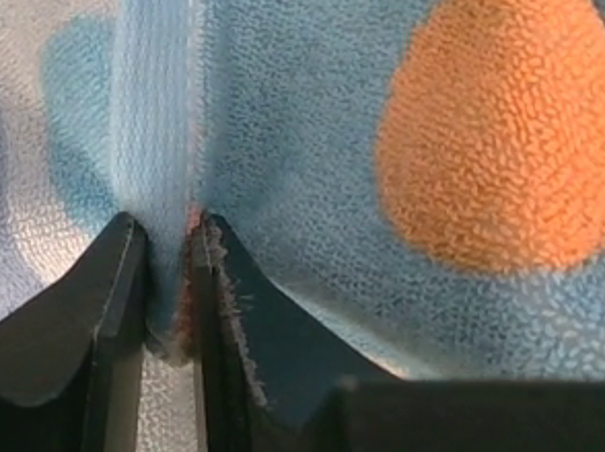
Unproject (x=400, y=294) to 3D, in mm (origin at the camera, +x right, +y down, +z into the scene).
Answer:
(16, 12, 144)

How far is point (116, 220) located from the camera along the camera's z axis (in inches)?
5.41

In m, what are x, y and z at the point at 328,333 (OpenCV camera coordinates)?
(0.003, 0.012, 0.095)

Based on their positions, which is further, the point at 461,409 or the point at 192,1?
the point at 192,1

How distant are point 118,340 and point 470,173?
6.9cm

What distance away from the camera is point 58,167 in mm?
163

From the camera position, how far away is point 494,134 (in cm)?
13.4

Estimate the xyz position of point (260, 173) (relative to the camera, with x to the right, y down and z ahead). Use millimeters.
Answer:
(-8, -10, 148)

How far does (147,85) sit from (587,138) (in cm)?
7.6

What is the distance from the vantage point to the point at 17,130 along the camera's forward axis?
0.537 feet

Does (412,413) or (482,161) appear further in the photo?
(482,161)

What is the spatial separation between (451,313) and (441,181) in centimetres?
2.2

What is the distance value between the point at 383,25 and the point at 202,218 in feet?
0.15

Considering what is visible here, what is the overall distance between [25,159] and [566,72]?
105mm

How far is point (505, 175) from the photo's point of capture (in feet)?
0.44

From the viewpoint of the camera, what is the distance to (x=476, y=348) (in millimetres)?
141

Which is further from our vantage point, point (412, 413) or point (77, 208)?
point (77, 208)

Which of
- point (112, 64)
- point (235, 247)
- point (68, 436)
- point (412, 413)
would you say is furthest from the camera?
point (112, 64)

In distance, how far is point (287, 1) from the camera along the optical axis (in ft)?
0.47

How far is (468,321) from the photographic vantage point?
0.461ft

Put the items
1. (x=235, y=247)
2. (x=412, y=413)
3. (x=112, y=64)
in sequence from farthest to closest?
1. (x=112, y=64)
2. (x=235, y=247)
3. (x=412, y=413)

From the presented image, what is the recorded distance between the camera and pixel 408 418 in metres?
0.04

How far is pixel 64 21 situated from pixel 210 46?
0.03 metres
